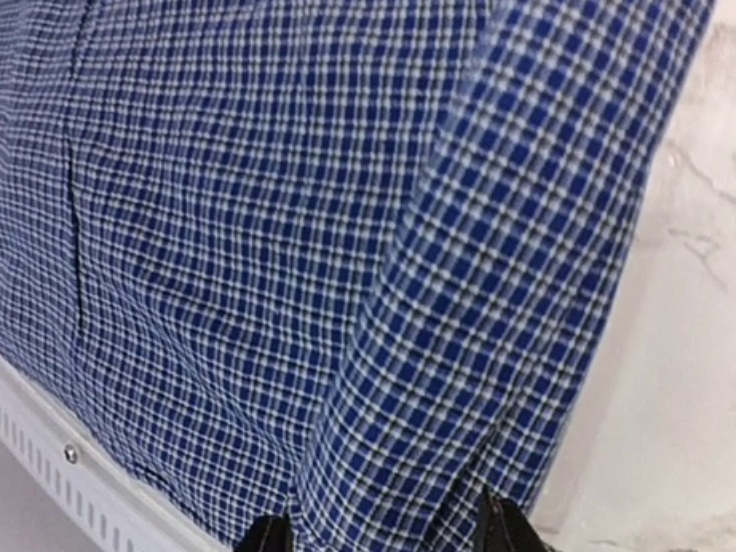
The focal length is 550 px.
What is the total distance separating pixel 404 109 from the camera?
14.7 cm

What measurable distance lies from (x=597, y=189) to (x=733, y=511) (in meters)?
0.093

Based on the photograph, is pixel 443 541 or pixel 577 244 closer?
pixel 577 244

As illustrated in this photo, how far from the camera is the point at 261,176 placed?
0.171m

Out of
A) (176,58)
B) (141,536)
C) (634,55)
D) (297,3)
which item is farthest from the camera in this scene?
(141,536)

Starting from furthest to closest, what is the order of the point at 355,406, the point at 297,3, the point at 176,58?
the point at 176,58, the point at 297,3, the point at 355,406

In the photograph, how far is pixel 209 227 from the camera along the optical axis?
18.0 centimetres

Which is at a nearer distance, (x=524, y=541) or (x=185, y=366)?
(x=524, y=541)

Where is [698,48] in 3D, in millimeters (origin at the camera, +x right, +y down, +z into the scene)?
(82, -56, 111)

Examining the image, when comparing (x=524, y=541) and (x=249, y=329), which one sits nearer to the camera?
(x=524, y=541)

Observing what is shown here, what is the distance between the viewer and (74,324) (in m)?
0.217

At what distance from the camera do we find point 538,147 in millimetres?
111

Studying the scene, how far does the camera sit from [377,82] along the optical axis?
150 millimetres

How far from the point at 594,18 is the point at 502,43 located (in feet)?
0.072

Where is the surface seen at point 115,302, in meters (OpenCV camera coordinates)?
(-0.099, 0.011, 0.202)

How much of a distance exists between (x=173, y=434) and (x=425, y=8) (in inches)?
6.75

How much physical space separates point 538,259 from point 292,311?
0.266 ft

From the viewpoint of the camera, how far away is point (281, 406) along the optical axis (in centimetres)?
17.1

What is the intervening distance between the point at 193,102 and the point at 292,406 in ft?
0.361

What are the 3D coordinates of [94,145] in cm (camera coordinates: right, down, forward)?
(-11.1, -5.2, 20.0)

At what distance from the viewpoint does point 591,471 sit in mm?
132

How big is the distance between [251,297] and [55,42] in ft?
0.554

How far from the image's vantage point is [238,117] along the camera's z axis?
17.6 centimetres
